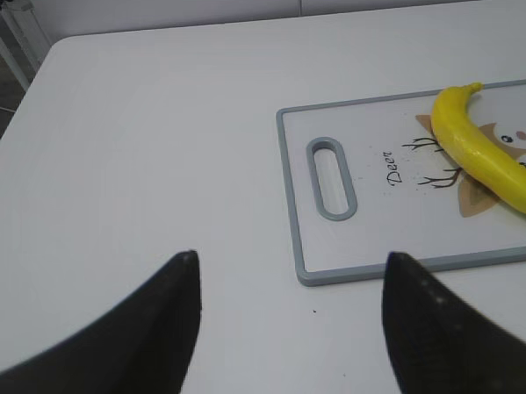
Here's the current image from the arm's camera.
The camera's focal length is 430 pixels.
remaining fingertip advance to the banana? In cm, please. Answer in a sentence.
Ignoring sideways offset, the banana is ahead of the fingertips along the gripper's pointing direction by 29.0 centimetres.
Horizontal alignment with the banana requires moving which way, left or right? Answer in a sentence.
To grasp the banana, the jaws have to slide right.
